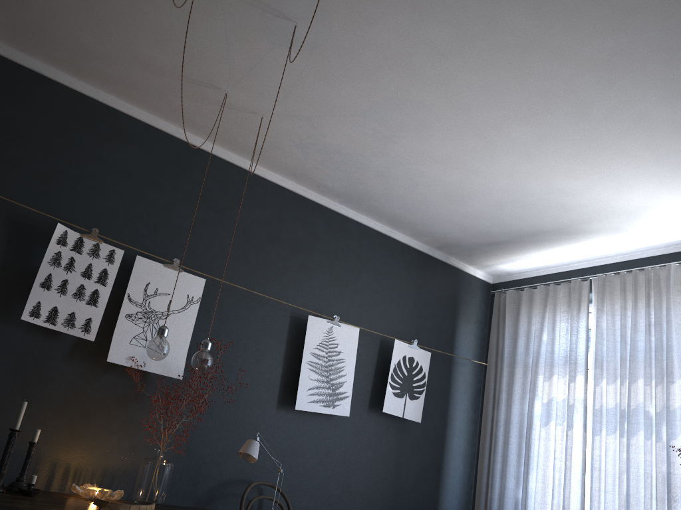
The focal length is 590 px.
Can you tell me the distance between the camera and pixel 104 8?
2.89m

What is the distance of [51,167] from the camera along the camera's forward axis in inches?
134

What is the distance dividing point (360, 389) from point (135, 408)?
5.55ft

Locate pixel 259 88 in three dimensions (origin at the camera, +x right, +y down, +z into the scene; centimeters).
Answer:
(-45, -99, 331)

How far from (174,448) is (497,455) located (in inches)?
103

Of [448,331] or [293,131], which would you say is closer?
[293,131]

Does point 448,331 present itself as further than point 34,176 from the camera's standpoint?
Yes

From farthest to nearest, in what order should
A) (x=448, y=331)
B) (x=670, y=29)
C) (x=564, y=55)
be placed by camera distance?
1. (x=448, y=331)
2. (x=564, y=55)
3. (x=670, y=29)

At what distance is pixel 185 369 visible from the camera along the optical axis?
368 centimetres

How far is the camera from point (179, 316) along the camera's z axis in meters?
3.61

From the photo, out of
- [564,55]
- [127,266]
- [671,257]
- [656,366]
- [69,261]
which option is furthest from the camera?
[671,257]

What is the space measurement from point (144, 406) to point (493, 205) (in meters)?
2.67

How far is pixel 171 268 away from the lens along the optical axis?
11.9 feet

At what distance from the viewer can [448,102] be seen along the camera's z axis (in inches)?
124

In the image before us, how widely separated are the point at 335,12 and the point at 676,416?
3188mm

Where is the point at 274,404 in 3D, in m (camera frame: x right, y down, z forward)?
(-0.45, 0.95, 4.01)

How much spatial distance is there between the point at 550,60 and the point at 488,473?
10.9ft

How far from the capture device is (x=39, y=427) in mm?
3150

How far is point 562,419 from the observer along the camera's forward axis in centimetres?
439

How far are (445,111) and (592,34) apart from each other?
34.5 inches

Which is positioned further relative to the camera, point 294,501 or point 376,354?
point 376,354

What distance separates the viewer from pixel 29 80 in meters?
3.41

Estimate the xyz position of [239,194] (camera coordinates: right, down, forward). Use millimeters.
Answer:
(-708, -490, 4114)
